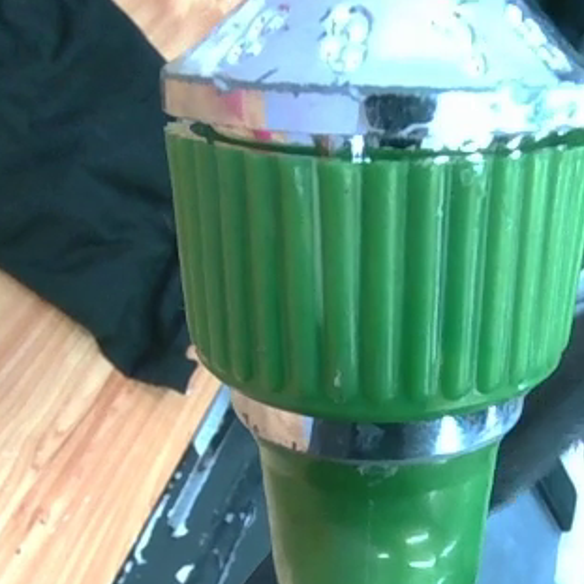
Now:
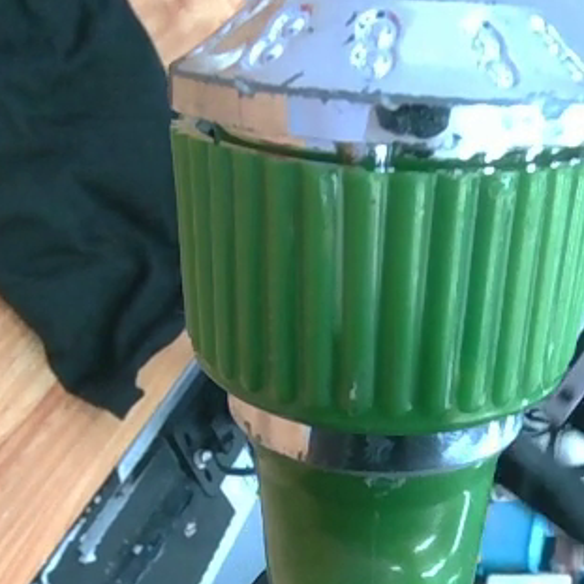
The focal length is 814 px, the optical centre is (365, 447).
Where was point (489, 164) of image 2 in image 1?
moved
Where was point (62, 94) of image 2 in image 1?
[58, 95]
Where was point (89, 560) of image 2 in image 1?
[181, 533]
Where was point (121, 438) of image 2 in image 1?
[191, 413]
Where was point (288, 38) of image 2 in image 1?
moved
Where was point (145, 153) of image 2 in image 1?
[152, 133]
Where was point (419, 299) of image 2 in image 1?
moved
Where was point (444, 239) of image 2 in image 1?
moved
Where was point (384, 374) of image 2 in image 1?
moved
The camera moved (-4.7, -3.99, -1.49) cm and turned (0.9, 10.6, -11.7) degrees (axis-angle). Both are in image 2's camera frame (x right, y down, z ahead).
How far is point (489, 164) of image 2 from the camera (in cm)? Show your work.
Match in image 1: it moved, so can't triangulate
Depth by eye ≈ 6.7 cm
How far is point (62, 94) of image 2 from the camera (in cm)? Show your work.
Match in image 1: (58, 95)
Lens distortion: small
With the camera's turn undone = (58, 95) rotated by (-0.9, -10.6, 11.7) degrees = (-38, 6)
Shift in x = -38 − 62 = -100 px
Pixels from centre = -38 − 365 = -403 px
Depth = (focal length × move right − pixels from centre × move ahead) ÷ shift = (814 × (-4.7) − (-403) × (-1.49)) ÷ (-100) = (-3825.8 − 600.47) ÷ (-100) = -4426.27 ÷ (-100) = 44.3 cm
